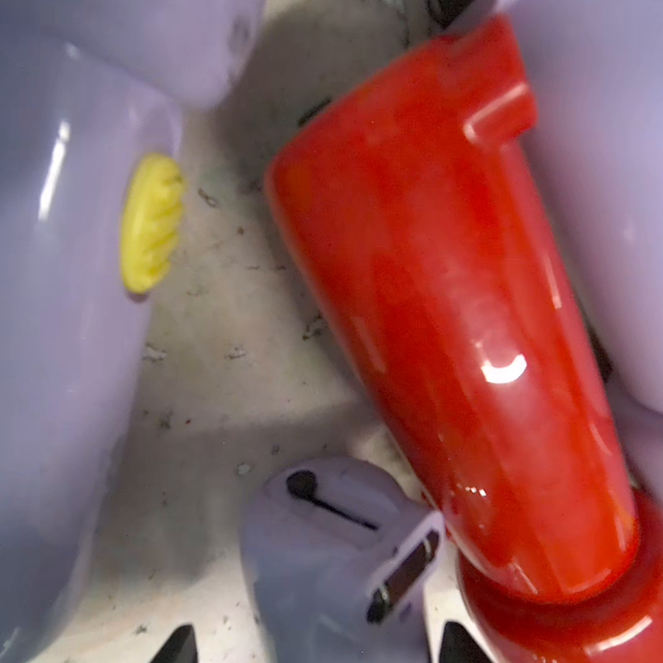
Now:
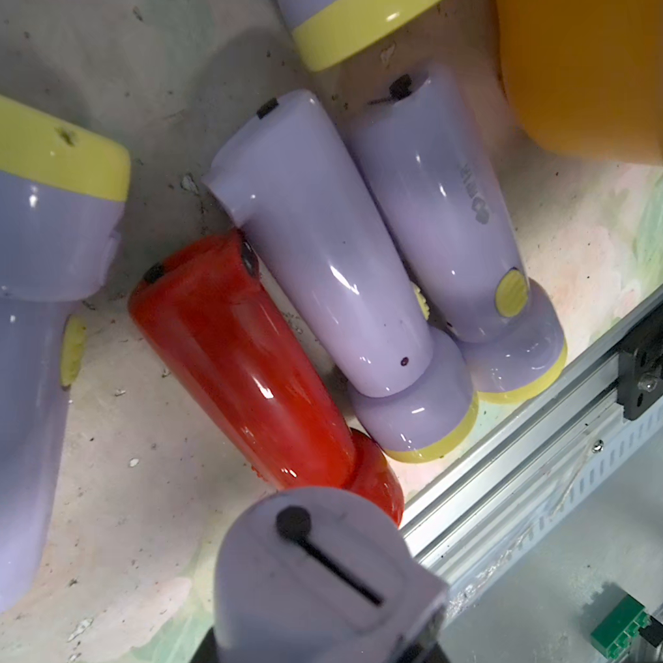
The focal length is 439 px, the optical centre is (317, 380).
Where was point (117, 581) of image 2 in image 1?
[199, 642]
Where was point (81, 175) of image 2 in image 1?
out of view
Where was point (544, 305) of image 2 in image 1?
out of view
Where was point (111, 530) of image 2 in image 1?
[199, 566]
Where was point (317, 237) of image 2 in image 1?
out of view
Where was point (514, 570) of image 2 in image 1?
out of view
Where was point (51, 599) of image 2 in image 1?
[111, 647]
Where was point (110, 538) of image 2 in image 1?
[197, 578]
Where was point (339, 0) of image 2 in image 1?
out of view
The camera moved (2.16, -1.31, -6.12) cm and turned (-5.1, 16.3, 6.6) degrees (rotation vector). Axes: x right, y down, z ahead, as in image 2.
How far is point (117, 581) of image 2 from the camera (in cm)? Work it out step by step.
Same point in image 1: (199, 642)
Lens distortion: small, but non-square pixels can throw off triangulation
Depth ≈ 16.9 cm
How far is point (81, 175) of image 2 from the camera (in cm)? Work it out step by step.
Same point in image 1: out of view, so can't triangulate
Depth ≈ 7.9 cm
